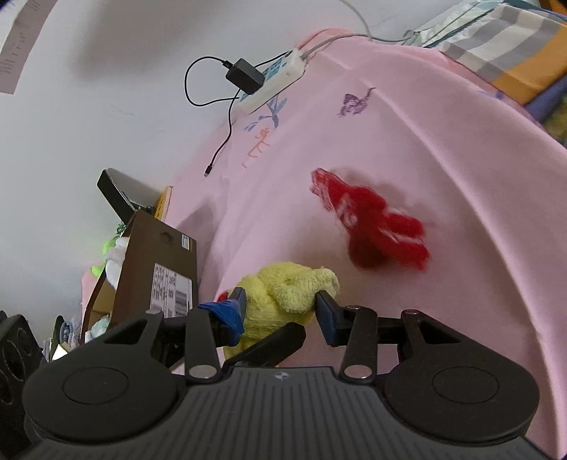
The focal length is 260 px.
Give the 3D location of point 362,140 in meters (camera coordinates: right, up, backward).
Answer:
(0.075, 0.086, -0.234)

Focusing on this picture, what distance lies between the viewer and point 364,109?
0.25 meters

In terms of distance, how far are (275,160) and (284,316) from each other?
0.24 meters

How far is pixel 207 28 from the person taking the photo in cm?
42.6

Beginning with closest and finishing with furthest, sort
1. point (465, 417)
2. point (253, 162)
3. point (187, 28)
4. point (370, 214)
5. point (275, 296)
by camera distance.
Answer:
point (465, 417) < point (275, 296) < point (370, 214) < point (253, 162) < point (187, 28)

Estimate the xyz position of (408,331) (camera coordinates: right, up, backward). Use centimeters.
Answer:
(4.0, -3.2, -7.3)

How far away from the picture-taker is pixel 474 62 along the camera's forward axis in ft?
0.84

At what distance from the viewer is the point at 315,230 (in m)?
0.23

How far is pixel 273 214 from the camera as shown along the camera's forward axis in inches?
11.00

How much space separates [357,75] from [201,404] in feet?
1.17

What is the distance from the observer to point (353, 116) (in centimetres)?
26.1

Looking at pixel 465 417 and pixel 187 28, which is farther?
pixel 187 28

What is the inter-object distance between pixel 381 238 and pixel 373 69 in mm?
249

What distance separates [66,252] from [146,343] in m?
1.05

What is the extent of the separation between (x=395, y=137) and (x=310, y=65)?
0.30 m

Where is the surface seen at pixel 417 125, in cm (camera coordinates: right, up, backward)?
(11.2, 8.8, -19.0)

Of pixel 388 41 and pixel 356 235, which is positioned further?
pixel 388 41

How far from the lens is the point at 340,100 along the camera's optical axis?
29.2 cm

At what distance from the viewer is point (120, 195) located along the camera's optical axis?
23.95 inches

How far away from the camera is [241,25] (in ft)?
1.44

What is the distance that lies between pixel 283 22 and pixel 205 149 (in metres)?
0.36

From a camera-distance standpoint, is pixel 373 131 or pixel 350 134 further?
pixel 350 134

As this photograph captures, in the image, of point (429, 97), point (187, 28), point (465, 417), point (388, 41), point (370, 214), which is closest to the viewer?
point (465, 417)
